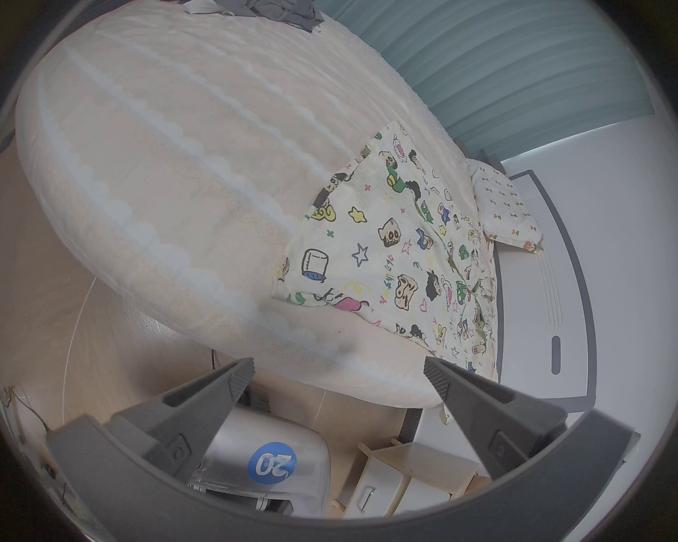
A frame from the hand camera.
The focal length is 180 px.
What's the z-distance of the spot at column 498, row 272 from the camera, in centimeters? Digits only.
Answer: 77.5
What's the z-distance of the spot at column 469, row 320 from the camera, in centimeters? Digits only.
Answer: 36.7
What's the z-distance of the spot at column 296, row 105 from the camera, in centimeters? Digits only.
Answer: 18.5
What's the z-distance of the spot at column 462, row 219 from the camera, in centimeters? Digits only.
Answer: 44.0
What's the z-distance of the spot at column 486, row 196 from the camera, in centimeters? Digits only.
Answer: 74.8
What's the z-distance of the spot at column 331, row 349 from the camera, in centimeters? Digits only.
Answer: 15.9
